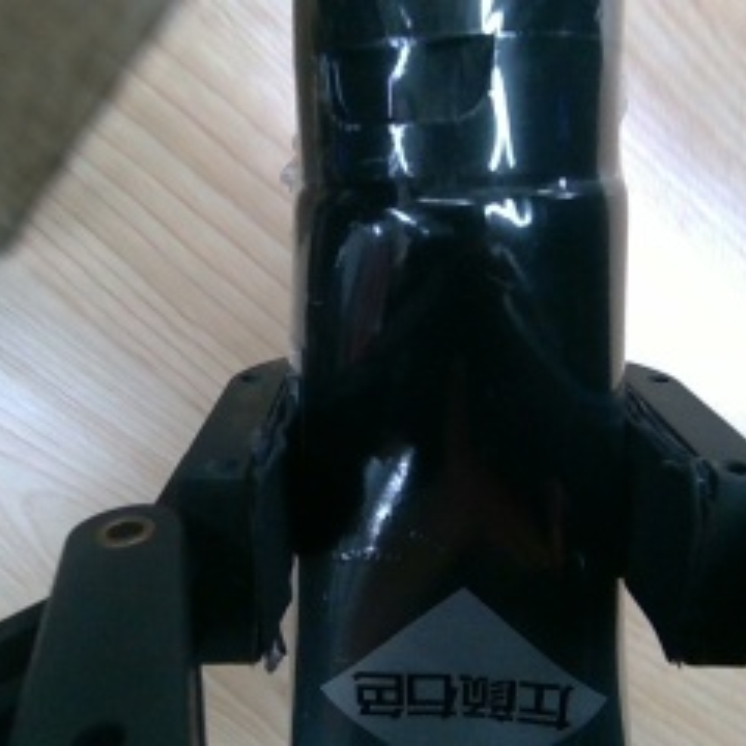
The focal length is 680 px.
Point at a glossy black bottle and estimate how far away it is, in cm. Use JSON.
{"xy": [461, 206], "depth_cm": 7.3}
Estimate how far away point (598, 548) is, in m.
0.081
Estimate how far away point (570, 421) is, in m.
0.077
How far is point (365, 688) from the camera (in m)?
0.080
